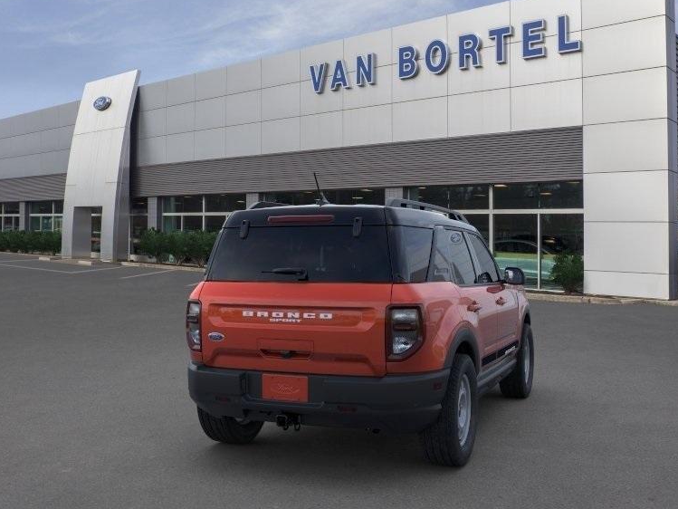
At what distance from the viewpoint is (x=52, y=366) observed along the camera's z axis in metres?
8.24

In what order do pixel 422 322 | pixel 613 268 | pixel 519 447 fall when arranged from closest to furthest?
pixel 422 322, pixel 519 447, pixel 613 268

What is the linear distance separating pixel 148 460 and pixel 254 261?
5.36 ft

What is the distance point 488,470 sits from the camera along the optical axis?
15.1 ft

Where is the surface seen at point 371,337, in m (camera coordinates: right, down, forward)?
(0.20, 0.51, 4.17)

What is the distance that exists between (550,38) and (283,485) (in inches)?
663

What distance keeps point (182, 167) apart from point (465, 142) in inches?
521

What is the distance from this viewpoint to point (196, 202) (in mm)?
28475

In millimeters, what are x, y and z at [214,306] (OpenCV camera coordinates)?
(-847, 353, 4562)

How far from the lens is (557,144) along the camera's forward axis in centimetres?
1813

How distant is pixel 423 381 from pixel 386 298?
1.86 ft

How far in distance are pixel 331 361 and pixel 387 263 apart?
726 millimetres

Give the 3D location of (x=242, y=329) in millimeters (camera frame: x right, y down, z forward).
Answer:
(-641, 495, 4454)

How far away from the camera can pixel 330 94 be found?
2293 cm

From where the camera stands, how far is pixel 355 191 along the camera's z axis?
75.3 feet

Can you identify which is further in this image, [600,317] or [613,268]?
[613,268]

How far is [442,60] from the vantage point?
20.1 metres

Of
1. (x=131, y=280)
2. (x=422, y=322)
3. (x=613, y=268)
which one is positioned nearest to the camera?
(x=422, y=322)

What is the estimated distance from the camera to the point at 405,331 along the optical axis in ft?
13.7

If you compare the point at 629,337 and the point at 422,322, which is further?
the point at 629,337

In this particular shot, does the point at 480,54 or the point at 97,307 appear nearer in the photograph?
the point at 97,307

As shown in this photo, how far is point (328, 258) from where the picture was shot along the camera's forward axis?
448 cm

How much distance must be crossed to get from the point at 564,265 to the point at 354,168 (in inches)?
311
